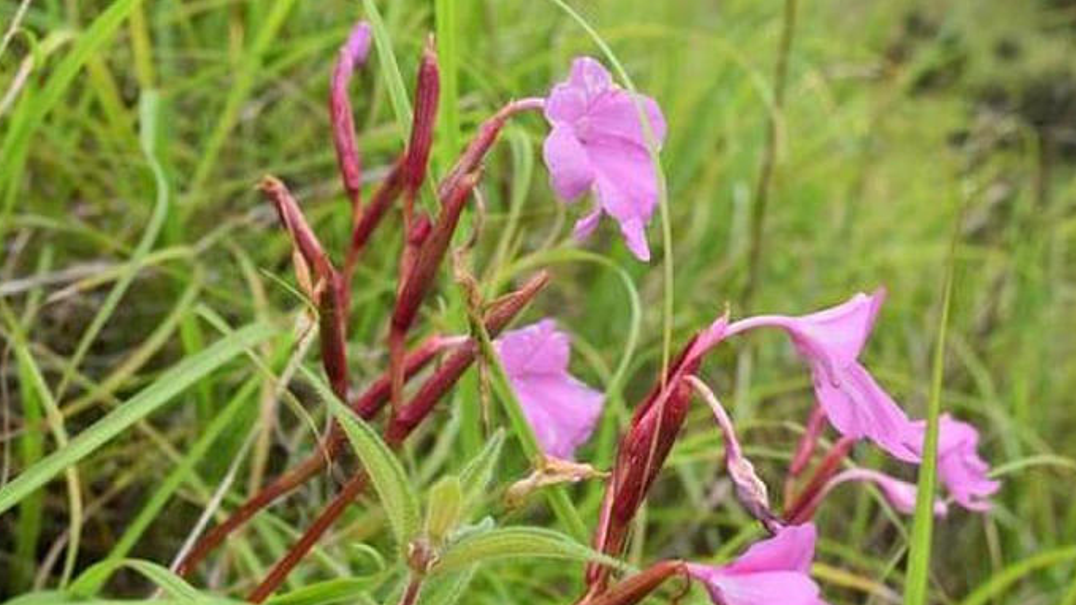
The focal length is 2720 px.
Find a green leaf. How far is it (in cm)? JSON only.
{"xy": [915, 585], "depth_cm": 43.9}
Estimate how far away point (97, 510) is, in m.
0.639
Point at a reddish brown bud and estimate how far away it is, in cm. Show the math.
Location: (647, 445)
Opposite edges: (587, 578), (720, 319)
Size in pixels = sqrt((720 - 587)**2 + (578 - 319)**2) = 291 px
True size ~ 4.5 cm
Distance = focal length * true size / size in pixels = 2720 * 4.5 / 291 = 42.1 cm
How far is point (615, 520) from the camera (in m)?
0.420
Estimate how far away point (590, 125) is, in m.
0.433
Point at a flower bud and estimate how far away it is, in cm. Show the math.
Location: (346, 108)
Opposite edges: (349, 198), (355, 24)
Size in pixels = sqrt((355 - 349)**2 + (198 - 24)**2) = 174 px
True size ~ 3.1 cm
Distance = focal length * true size / size in pixels = 2720 * 3.1 / 174 = 48.5 cm
